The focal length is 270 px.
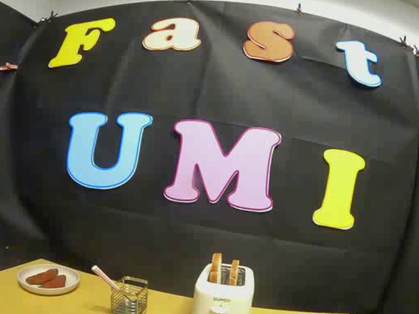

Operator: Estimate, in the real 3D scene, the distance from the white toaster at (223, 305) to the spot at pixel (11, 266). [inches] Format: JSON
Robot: {"estimate_in": 40.7}
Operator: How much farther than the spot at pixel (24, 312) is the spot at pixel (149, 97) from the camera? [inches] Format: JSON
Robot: {"estimate_in": 20.7}
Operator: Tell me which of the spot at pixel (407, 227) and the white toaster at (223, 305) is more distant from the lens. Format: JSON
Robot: {"estimate": "spot at pixel (407, 227)"}
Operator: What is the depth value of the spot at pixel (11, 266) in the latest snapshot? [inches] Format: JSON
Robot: {"estimate_in": 34.1}
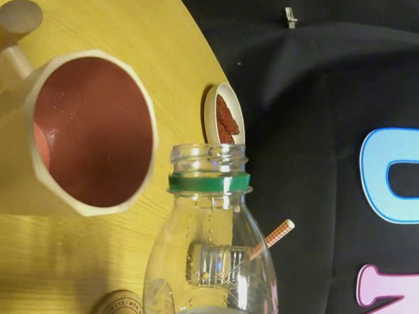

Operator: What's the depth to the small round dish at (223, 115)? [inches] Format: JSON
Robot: {"estimate_in": 23.6}
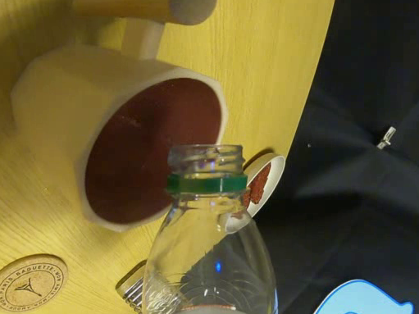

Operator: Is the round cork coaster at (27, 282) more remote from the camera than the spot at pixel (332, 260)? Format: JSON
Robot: {"estimate": false}
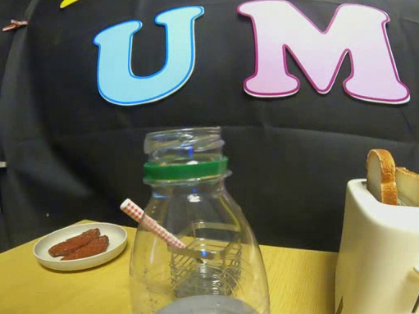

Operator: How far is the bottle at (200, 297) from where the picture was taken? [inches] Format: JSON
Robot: {"estimate_in": 3.2}
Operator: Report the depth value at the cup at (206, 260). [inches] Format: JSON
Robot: {"estimate_in": 3.4}
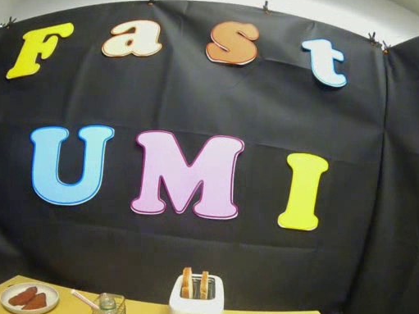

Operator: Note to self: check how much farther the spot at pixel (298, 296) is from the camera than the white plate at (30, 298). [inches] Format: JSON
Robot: {"estimate_in": 8.9}
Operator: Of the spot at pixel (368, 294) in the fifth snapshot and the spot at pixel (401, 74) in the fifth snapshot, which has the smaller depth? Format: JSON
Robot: {"estimate": "spot at pixel (368, 294) in the fifth snapshot"}
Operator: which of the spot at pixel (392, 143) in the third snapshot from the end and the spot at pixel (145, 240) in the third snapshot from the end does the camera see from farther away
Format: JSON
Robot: {"estimate": "spot at pixel (392, 143) in the third snapshot from the end"}
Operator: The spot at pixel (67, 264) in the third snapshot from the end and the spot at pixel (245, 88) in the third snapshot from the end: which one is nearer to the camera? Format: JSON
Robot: {"estimate": "spot at pixel (67, 264) in the third snapshot from the end"}
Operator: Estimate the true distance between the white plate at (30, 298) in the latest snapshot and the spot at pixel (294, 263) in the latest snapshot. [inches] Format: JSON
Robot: {"estimate_in": 35.8}
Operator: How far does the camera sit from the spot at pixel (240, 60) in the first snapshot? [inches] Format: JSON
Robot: {"estimate_in": 37.9}
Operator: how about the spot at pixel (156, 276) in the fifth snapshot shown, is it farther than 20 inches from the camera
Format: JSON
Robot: {"estimate": true}
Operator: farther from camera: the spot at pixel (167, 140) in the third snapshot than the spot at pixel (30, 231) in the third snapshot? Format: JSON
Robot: {"estimate": false}
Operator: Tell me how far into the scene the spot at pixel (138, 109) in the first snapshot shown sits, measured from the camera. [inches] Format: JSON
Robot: {"estimate_in": 37.2}
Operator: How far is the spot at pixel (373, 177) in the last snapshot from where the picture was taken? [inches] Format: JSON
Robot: {"estimate_in": 35.6}
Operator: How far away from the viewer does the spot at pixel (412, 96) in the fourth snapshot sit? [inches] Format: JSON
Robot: {"estimate_in": 16.8}
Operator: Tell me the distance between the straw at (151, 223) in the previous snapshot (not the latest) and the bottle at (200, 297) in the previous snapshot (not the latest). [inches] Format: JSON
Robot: {"estimate_in": 1.4}
